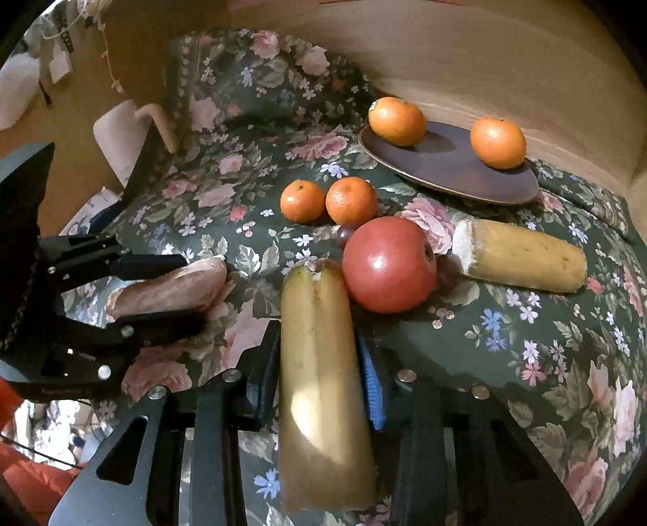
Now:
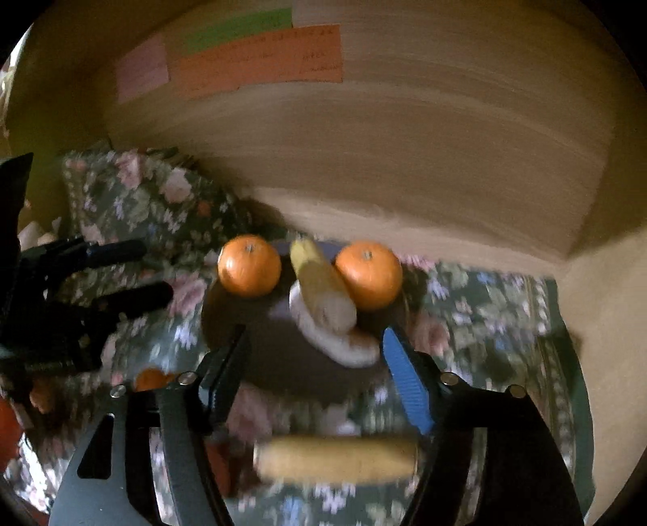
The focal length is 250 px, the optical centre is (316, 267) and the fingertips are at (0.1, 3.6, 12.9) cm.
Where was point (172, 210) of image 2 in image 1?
[309, 80]
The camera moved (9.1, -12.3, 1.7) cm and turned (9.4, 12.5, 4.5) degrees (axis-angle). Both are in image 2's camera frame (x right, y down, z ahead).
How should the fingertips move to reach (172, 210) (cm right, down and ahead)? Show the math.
Match in image 1: (309, 80)
Lens distortion: too large to triangulate
Depth by eye ≈ 26.3 cm
Right of the camera ≈ -17.6 cm
Down from the camera ≈ -7.0 cm
Offset = (right, down, depth) − fingertips = (-17.6, -7.0, 26.3) − (0.1, 3.6, 12.9) = (-17.7, -10.6, 13.4) cm
Between the fingers? no
